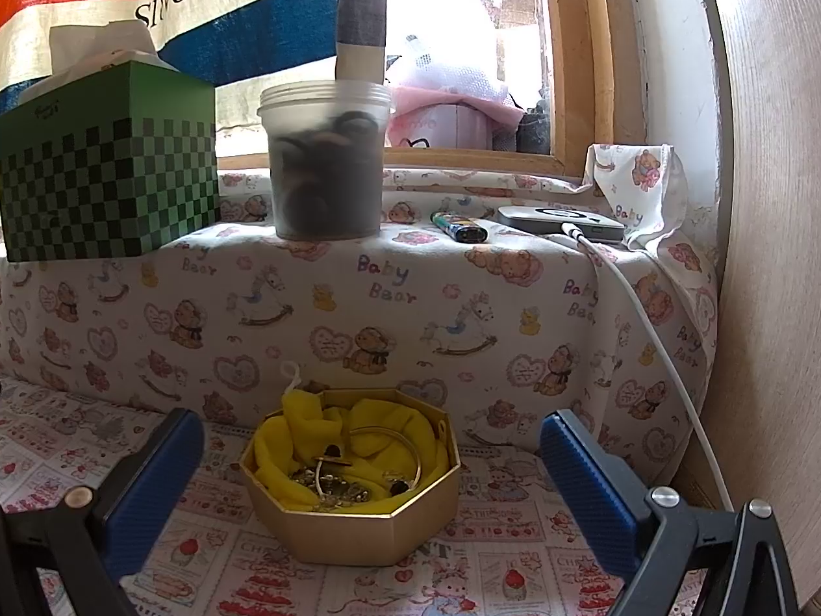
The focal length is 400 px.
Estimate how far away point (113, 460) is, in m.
0.23
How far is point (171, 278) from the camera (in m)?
0.25
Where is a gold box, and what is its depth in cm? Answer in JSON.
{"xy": [316, 536], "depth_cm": 16.2}
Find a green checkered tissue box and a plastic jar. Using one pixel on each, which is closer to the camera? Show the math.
Green checkered tissue box: at (107, 164), depth: about 20.7 cm
Plastic jar: at (323, 128), depth: about 23.2 cm
Depths: 20.7 < 23.2
Closer: green checkered tissue box
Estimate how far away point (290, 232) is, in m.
0.26
